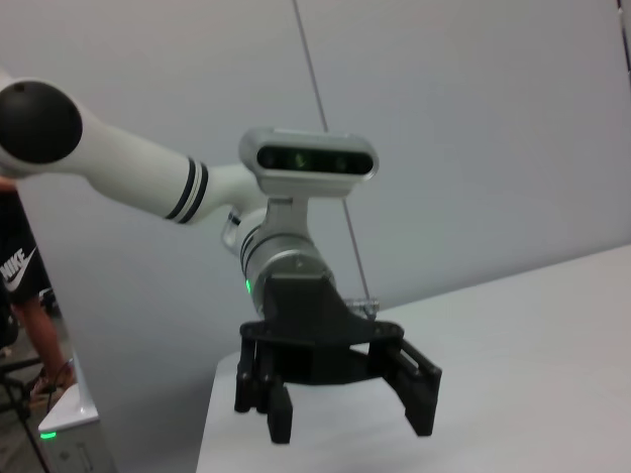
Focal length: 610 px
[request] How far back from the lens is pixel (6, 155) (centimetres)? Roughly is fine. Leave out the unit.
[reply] 46
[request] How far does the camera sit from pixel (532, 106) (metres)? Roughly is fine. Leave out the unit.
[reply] 0.85
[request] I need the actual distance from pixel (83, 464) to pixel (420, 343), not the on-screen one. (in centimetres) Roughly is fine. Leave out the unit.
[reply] 95
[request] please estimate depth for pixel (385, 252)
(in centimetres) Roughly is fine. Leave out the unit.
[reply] 87
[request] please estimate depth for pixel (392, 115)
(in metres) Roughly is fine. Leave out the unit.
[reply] 0.83
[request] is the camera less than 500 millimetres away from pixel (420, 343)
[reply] No
